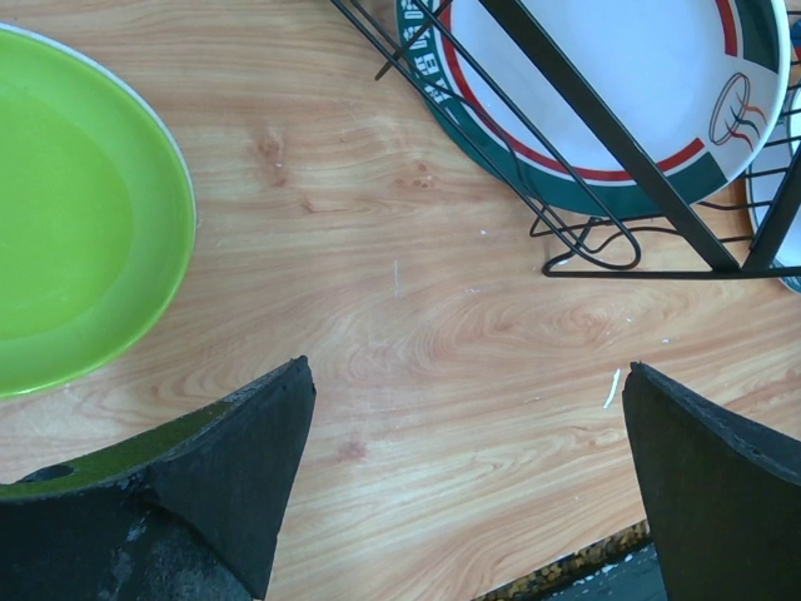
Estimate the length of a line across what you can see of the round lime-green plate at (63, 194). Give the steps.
True size ≈ 14.3 cm
Edge pixels: (63, 46), (63, 382)
Size in the image = 382 - 46 = 336 px
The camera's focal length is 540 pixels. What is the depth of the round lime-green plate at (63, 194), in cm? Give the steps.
Depth = focal length × true size / size in the image = 540 × 14.3 / 336 = 23.0 cm
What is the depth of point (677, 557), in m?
0.110
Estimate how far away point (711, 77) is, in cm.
25.2
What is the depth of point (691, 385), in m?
0.467
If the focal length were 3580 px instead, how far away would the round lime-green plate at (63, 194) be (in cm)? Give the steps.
Depth = focal length × true size / size in the image = 3580 × 14.3 / 336 = 152.4 cm
